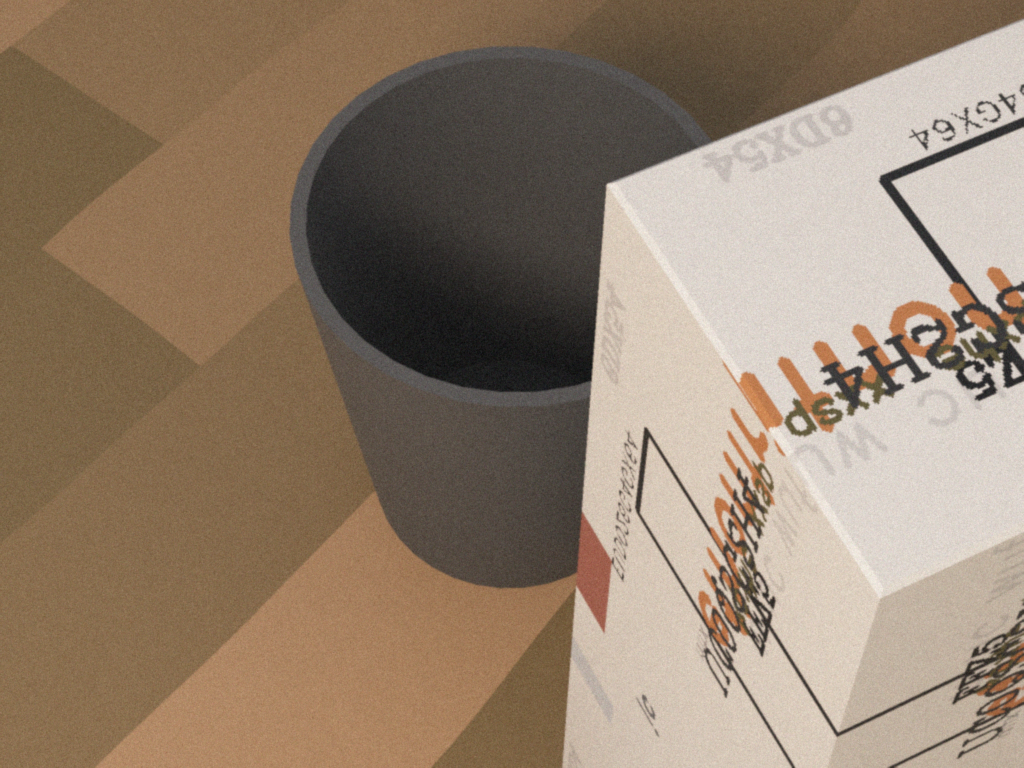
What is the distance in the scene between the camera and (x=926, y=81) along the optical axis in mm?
311

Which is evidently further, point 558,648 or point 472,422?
point 558,648

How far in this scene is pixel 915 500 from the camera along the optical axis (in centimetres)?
27.6

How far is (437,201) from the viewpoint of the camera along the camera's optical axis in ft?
1.55

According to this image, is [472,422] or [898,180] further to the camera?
[472,422]

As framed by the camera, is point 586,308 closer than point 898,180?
No

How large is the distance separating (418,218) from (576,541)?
0.239 ft

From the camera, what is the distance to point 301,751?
46.7 centimetres

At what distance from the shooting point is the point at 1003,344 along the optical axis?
288 millimetres

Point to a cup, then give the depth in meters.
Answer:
(474, 289), 0.495 meters

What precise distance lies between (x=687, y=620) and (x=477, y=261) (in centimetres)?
16.1

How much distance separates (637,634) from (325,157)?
11.8cm

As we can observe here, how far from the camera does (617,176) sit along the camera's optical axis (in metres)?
0.46

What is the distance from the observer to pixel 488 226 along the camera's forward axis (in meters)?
0.48

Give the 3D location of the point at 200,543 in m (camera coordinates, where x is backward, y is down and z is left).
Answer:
(-0.492, 0.034, 0.066)

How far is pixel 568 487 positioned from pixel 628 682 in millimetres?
62

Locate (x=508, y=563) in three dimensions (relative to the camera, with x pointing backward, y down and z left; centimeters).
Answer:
(-47.4, 3.7, 0.1)

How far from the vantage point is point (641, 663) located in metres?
0.38
